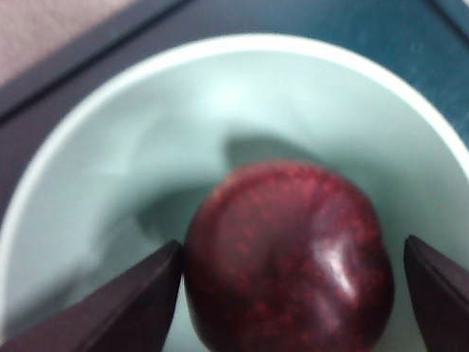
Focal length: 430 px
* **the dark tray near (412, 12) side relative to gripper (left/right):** right
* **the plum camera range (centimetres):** 9
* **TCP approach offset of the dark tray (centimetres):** 10
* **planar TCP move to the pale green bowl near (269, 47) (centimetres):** 1 left and 5 up
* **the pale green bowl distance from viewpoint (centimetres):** 12
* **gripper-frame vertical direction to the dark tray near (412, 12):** up
